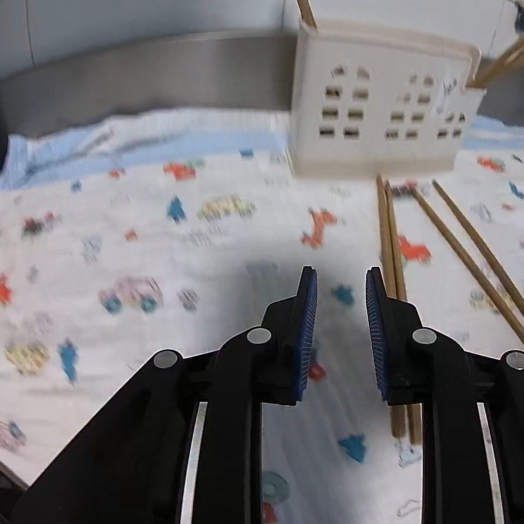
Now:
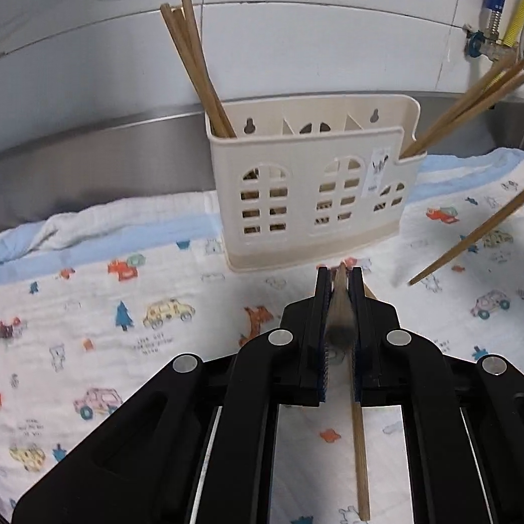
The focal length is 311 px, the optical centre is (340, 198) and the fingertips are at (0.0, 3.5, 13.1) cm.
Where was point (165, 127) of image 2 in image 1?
[242, 46]
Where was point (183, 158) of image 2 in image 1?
[255, 78]
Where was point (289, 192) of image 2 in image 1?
[369, 96]
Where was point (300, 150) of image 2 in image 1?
[385, 55]
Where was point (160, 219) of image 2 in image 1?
[225, 129]
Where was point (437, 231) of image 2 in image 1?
[488, 175]
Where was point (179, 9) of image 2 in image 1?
out of view
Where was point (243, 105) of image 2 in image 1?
[328, 24]
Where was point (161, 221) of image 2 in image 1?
[226, 131]
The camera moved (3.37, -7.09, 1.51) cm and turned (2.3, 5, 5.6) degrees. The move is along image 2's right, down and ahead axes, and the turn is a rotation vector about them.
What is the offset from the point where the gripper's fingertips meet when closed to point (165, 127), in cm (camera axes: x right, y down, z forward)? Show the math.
Match in image 1: (242, 46)
Lens distortion: too large to triangulate
Depth by eye ≈ 27.0 cm
Right of the camera ≈ -17.6 cm
Down from the camera ≈ -7.1 cm
Offset = (right, down, depth) - fingertips = (-17.6, -7.1, 27.0) - (0.0, 3.5, 13.1) = (-17.6, -10.6, 13.9) cm
Is that point where the fingertips would close? no
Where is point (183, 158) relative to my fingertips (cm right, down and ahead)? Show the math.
Match in image 1: (255, 78)
Lens distortion: too large to triangulate
Depth by eye ≈ 30.0 cm
Right of the camera ≈ -16.9 cm
Down from the camera ≈ -4.2 cm
Offset = (right, down, depth) - fingertips = (-16.9, -4.2, 30.0) - (0.0, 3.5, 13.1) = (-16.9, -7.7, 16.9) cm
Is that point where the fingertips would close? no
